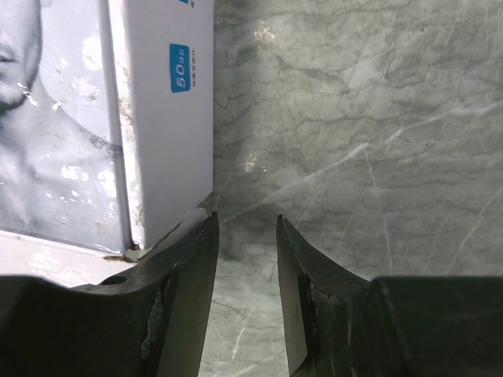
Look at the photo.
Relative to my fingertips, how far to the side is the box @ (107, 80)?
1.4 inches to the left, roughly.
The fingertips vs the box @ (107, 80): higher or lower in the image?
The fingertips are lower in the image.
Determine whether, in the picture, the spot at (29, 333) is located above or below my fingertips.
The spot at (29, 333) appears below the fingertips in the picture.
